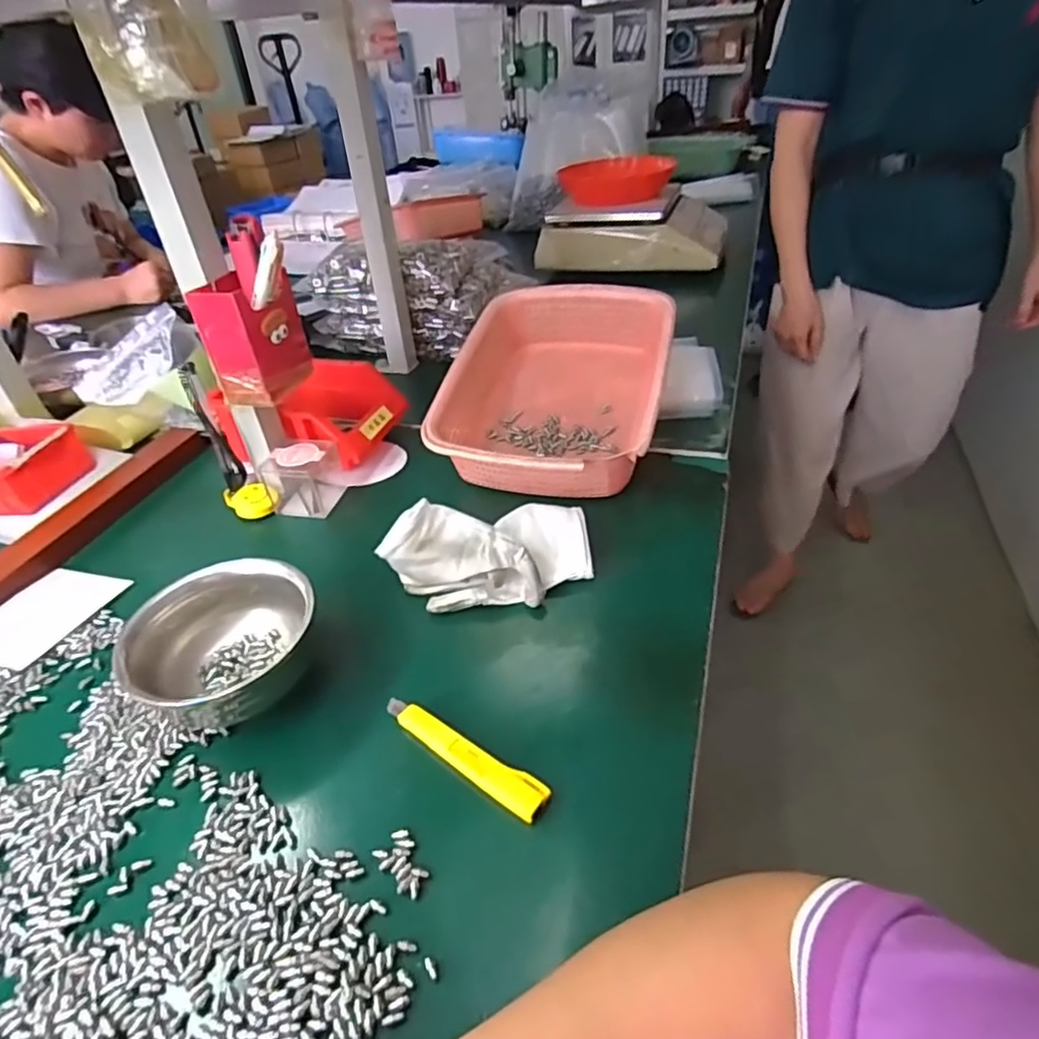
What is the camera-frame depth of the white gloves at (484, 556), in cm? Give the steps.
Opposite edges: (374, 553), (592, 553)
Actual span parallel to the image plane ≈ 17.8 cm
Span in pixels = 592 - 374 = 218 px
Focal length ≈ 630 px
Distance from the camera = focal length * actual span / span in pixels = 630 * 17.8 / 218 = 51.4 cm
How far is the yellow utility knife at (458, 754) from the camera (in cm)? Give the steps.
Opposite edges: (388, 702), (543, 808)
Actual span parallel to the image plane ≈ 11.9 cm
Span in pixels = sqrt((543 - 388)^2 + (808 - 702)^2) = 188 px
Distance from the camera = focal length * actual span / span in pixels = 630 * 11.9 / 188 = 39.9 cm
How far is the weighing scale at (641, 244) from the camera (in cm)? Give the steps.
Opposite edges: (540, 232), (726, 232)
Actual span parallel to the image plane ≈ 35.2 cm
Span in pixels = 726 - 540 = 186 px
Distance from the camera = focal length * actual span / span in pixels = 630 * 35.2 / 186 = 119.2 cm
